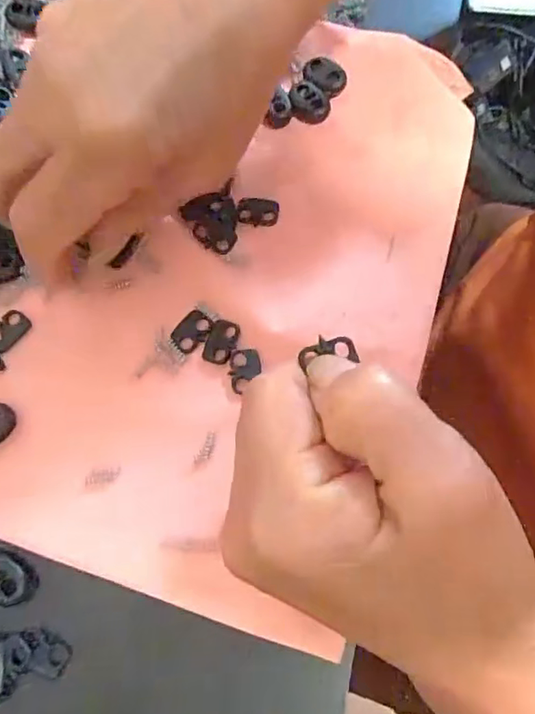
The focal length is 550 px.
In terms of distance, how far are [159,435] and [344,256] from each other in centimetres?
10.6

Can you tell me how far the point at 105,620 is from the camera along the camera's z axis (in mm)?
188

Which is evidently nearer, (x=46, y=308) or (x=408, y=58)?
(x=46, y=308)

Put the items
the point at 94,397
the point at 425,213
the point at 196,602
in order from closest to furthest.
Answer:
the point at 196,602 → the point at 94,397 → the point at 425,213

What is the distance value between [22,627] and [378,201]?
21.9 centimetres

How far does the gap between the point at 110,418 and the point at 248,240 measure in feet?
0.309

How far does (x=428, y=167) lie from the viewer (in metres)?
0.246

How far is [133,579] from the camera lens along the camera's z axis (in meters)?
0.191

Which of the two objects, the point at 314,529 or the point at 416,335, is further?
the point at 416,335

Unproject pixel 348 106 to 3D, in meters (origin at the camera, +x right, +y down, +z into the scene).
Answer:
(0.037, -0.115, 0.255)

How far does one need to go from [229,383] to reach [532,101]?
0.551m

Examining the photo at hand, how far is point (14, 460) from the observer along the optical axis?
204 millimetres

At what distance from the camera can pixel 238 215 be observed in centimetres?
23.9

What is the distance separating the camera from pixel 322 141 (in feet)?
0.829

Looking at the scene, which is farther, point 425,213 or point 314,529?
point 425,213

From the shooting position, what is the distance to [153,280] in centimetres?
22.8

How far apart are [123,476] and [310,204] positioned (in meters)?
0.138

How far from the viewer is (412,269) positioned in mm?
229

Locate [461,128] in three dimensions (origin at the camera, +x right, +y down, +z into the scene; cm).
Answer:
(8.6, -10.1, 24.7)

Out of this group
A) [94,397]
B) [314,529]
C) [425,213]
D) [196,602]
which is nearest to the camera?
[314,529]

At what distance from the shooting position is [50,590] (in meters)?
0.191

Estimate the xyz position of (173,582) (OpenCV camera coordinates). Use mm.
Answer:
(-33, 80, 190)

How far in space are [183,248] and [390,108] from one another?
0.116m
